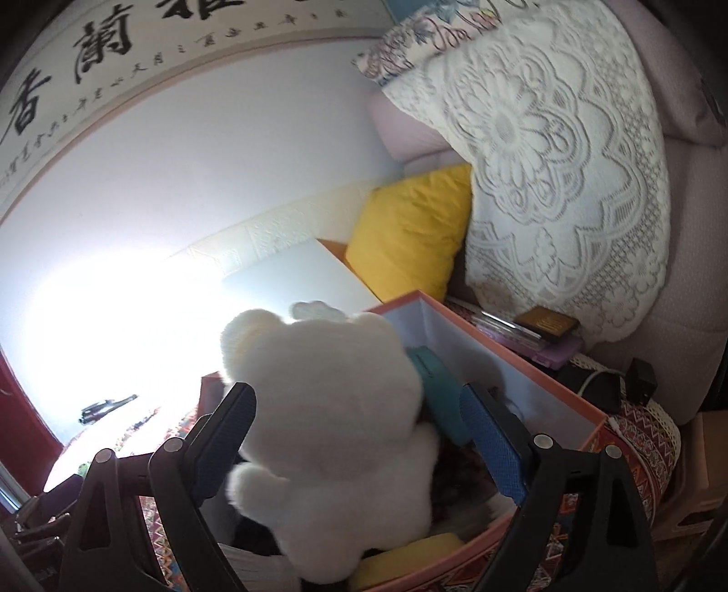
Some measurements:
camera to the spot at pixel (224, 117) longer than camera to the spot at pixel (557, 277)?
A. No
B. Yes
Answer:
B.
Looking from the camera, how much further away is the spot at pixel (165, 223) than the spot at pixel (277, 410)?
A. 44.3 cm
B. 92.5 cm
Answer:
A.
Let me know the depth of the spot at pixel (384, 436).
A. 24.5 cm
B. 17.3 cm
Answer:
B.
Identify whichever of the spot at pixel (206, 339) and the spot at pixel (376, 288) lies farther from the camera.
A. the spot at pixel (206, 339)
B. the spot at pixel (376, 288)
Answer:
A.
